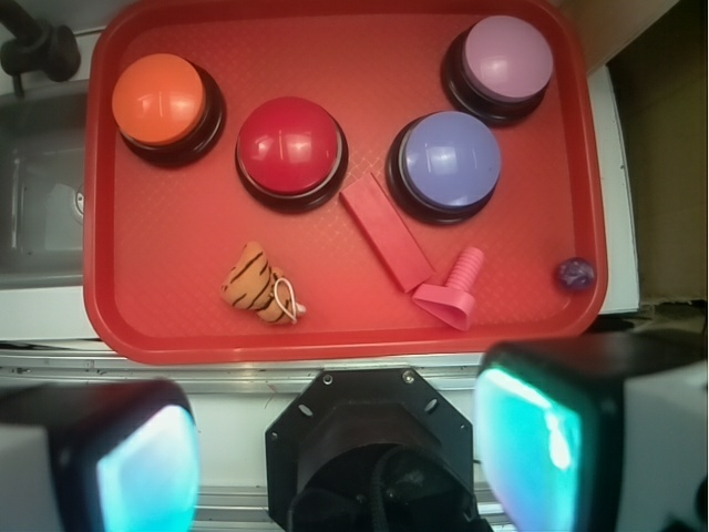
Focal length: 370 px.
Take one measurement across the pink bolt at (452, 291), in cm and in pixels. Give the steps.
Actual size ≈ 6.0 cm
Opposite edges: (437, 316), (479, 250)
Size in the image = √((479 - 437)² + (316 - 250)²) = 78 px
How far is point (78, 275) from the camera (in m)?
0.307
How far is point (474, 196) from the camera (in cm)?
26.7
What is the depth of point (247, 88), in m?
0.309
